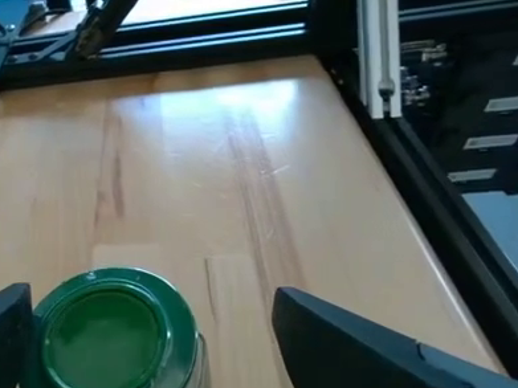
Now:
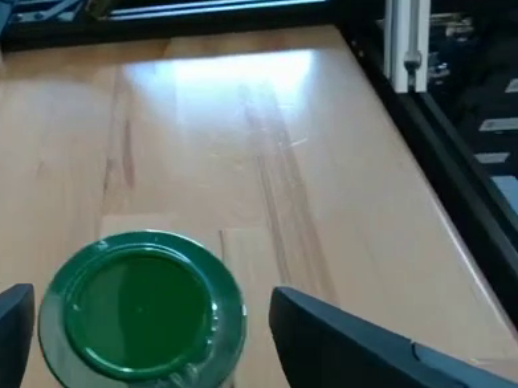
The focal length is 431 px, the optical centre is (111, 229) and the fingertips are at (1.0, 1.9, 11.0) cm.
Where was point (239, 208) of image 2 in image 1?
[223, 236]
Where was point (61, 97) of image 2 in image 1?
[54, 133]
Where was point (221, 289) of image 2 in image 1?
[176, 320]
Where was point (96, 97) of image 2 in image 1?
[87, 132]
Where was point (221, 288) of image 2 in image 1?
[176, 319]
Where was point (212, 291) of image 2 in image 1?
[168, 323]
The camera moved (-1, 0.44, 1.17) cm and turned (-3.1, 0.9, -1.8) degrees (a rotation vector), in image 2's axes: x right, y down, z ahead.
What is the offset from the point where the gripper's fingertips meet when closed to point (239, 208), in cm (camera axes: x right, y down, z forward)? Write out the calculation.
Match in image 1: (223, 236)
Lens distortion: small
With the camera's turn undone = (223, 236) rotated by (3.1, -0.9, 1.8) degrees = (216, 216)
Parallax in x = 216 − 239 = -23 px
Pixels from centre = 216 − 111 = 105 px
Depth = (focal length × move right − pixels from centre × move ahead) / parallax = (431 × (-1) − 105 × 1.17) / (-23) = (-431 − 122.85) / (-23) = -553.85 / (-23) = 24.1 cm
Right of the camera = (x − centre x) × depth / focal length = (239 − 111) × 24.1 / 431 = 7.2 cm
Down from the camera = (y − centre y) × depth / focal length = (208 − 229) × 24.1 / 431 = -1.2 cm
From the fingertips = (right, down, depth) − fingertips = (7.2, -1.2, 24.1) − (1.0, 1.9, 11.0) = (6.2, -3.1, 13.1) cm
Would the fingertips close on that exact spot? no
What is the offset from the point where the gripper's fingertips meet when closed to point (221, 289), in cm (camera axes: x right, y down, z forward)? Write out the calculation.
Match in image 1: (176, 320)
Lens distortion: small
With the camera's turn undone = (176, 320) rotated by (3.1, -0.9, 1.8) degrees = (166, 298)
Parallax in x = 166 − 221 = -55 px
Pixels from centre = 166 − 111 = 55 px
Depth = (focal length × move right − pixels from centre × move ahead) / parallax = (431 × (-1) − 55 × 1.17) / (-55) = (-431 − 64.35) / (-55) = -495.35 / (-55) = 9.0 cm
Right of the camera = (x − centre x) × depth / focal length = (221 − 111) × 9.0 / 431 = 2.3 cm
Down from the camera = (y − centre y) × depth / focal length = (289 − 229) × 9.0 / 431 = 1.3 cm
From the fingertips = (right, down, depth) − fingertips = (2.3, 1.3, 9.0) − (1.0, 1.9, 11.0) = (1.3, -0.6, -2.0) cm
Would the fingertips close on that exact spot? maybe
